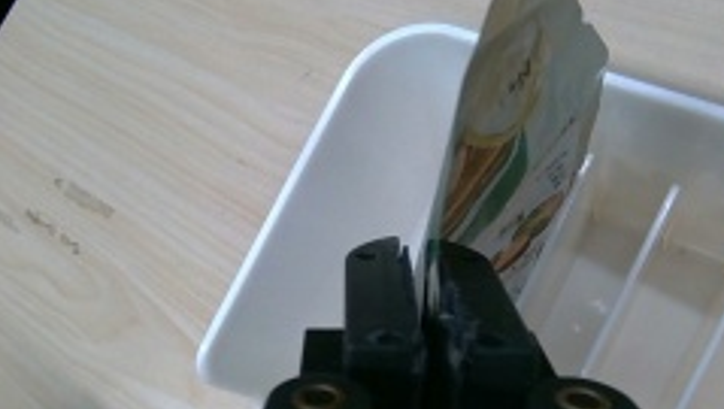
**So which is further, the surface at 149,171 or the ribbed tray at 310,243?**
the surface at 149,171

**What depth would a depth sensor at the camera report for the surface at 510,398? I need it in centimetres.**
7.3 cm

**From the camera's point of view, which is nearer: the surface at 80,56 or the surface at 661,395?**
the surface at 661,395

